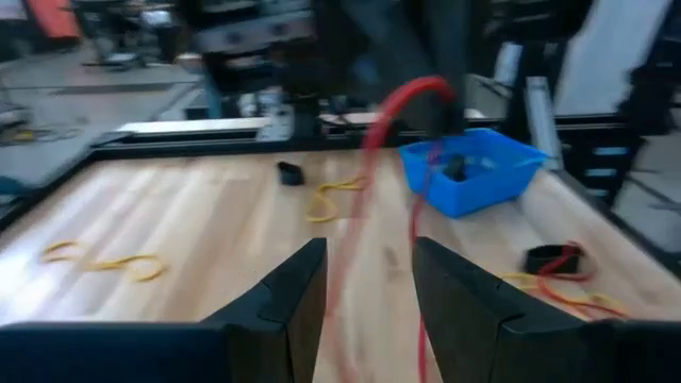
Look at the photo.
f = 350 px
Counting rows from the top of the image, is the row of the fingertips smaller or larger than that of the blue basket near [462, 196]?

Larger

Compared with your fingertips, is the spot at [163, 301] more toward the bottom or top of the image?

Bottom

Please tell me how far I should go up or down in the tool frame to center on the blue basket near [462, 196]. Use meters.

0.080 m down

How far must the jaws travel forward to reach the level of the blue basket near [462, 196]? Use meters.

0.271 m

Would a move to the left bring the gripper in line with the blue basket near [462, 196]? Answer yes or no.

No

